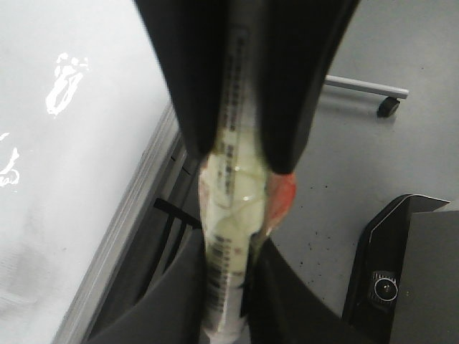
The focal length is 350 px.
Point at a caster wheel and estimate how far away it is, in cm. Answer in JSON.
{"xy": [389, 105], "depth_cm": 109.3}
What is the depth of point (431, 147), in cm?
106.1
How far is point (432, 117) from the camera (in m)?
1.091
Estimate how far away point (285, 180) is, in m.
0.101
